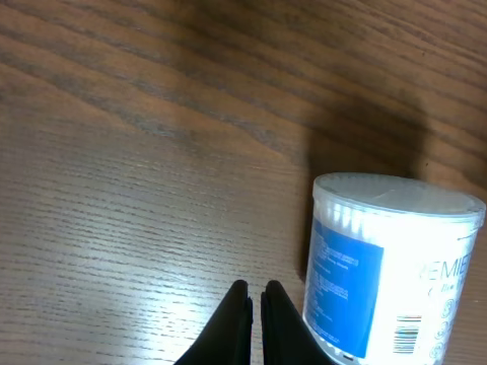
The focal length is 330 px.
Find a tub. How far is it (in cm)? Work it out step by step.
Position in the image: (388, 274)
Edges: (309, 265), (464, 277)
Size in pixels = sqrt((464 - 309)^2 + (277 - 265)^2) = 155 px
Real size ≈ 7.5 cm
Depth = focal length * real size / size in pixels = 330 * 7.5 / 155 = 16.0 cm
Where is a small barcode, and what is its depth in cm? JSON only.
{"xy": [411, 335], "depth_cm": 15.4}
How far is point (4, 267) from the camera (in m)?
0.177
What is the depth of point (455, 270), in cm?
15.4
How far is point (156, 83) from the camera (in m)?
0.173
